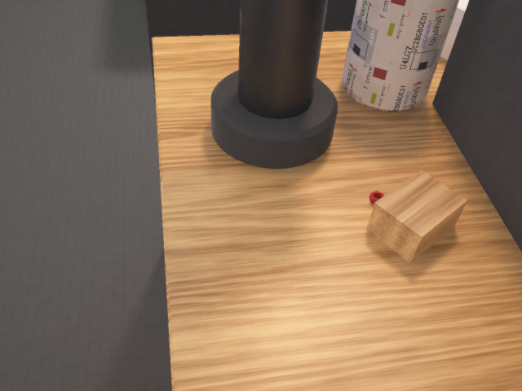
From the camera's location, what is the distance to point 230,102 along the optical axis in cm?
40.0

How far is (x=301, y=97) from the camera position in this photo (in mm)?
382

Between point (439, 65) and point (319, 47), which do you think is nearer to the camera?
point (319, 47)

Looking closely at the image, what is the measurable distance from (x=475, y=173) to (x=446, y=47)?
0.176 m

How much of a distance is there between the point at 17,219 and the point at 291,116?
98.9 centimetres

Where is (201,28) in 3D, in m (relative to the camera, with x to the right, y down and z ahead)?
(-0.093, -0.262, 0.818)

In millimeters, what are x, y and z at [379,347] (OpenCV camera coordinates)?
(68, 88, 300)

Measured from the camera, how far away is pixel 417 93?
449 mm

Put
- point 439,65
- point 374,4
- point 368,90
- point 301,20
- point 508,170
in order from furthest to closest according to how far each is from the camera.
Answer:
point 439,65, point 368,90, point 374,4, point 508,170, point 301,20

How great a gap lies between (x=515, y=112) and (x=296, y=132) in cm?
15.0

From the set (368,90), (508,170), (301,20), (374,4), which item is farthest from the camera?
(368,90)

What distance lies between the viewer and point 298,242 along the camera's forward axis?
35.1 centimetres

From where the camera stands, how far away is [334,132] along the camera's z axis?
0.438m

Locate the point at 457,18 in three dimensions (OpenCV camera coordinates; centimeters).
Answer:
(19.0, -17.1, 50.2)

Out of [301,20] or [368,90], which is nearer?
[301,20]

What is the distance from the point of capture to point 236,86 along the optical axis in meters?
0.415

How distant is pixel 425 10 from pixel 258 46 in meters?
0.136

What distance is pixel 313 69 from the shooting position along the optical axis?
0.373 meters

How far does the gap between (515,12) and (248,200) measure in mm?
222

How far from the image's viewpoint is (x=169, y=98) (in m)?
0.457

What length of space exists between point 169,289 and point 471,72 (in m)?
0.284

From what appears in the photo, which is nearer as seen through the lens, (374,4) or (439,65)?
(374,4)

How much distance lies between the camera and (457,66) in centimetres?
42.8
